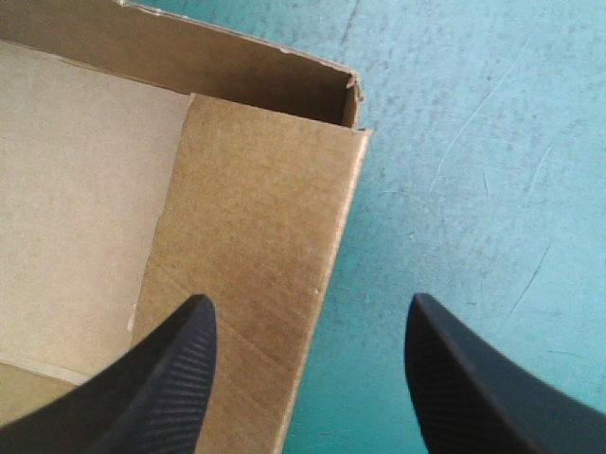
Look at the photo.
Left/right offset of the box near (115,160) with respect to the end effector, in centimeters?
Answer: Left: 10.6cm
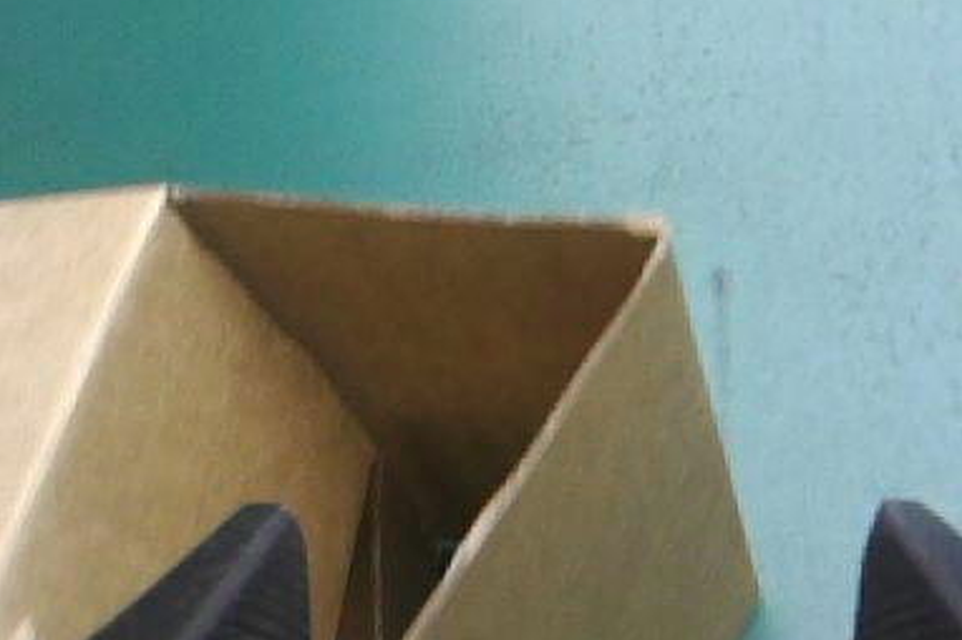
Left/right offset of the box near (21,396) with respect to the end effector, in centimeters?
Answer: Left: 10.7cm
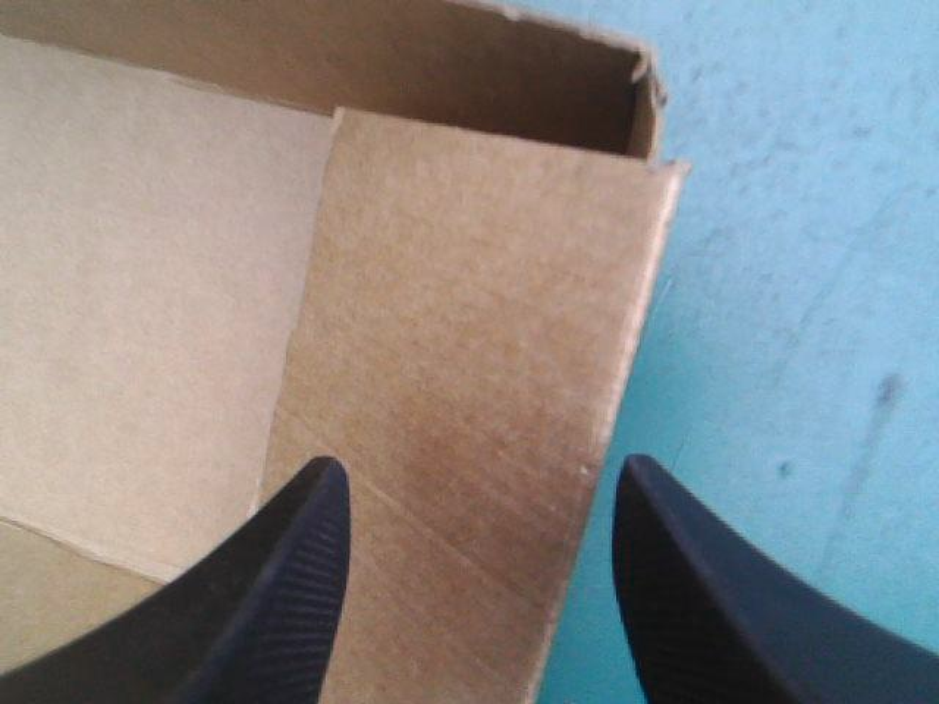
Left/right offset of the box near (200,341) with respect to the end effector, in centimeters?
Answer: Left: 9.8cm
